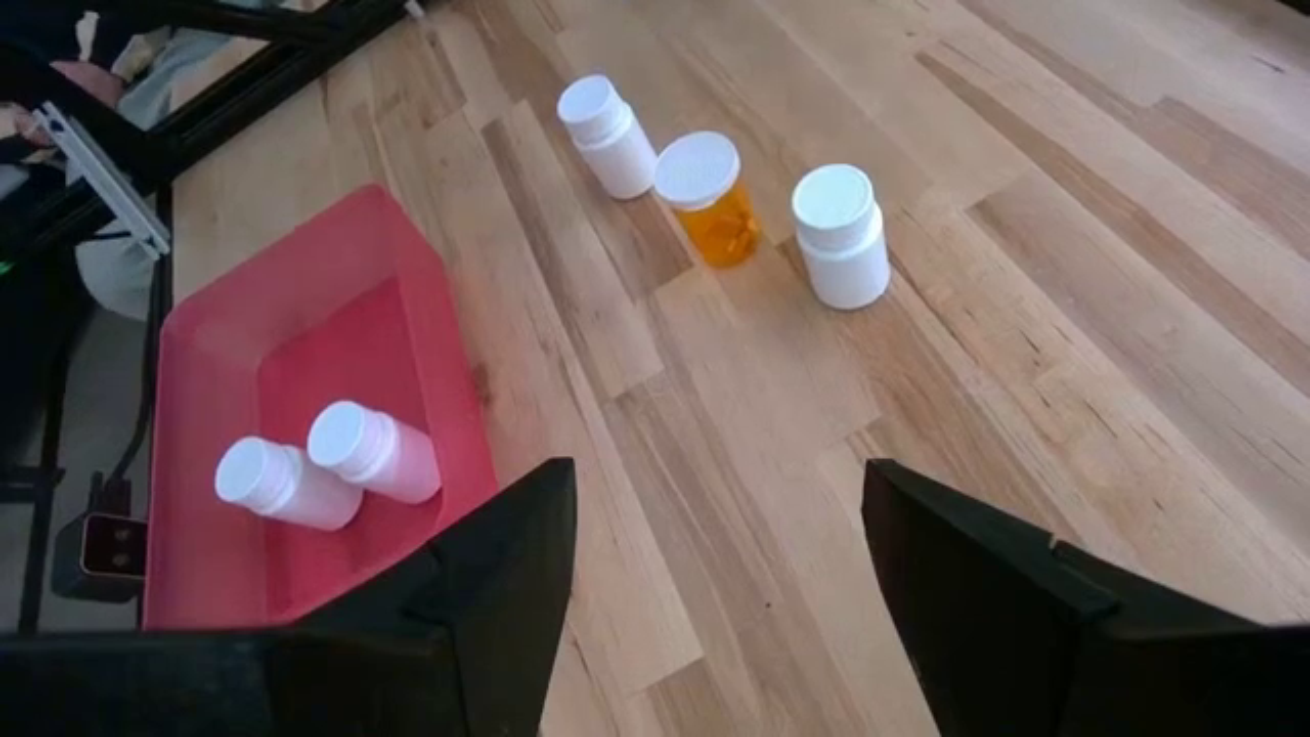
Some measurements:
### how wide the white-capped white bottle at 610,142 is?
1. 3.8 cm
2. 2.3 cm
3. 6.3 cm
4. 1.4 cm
1. 3.8 cm

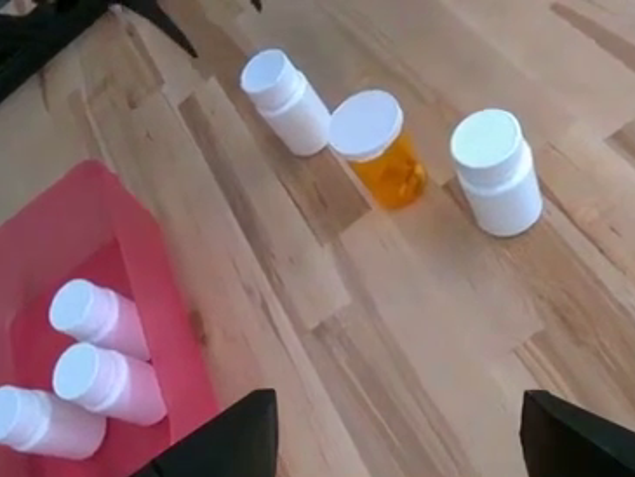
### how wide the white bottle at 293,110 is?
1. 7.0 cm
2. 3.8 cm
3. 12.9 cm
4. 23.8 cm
2. 3.8 cm

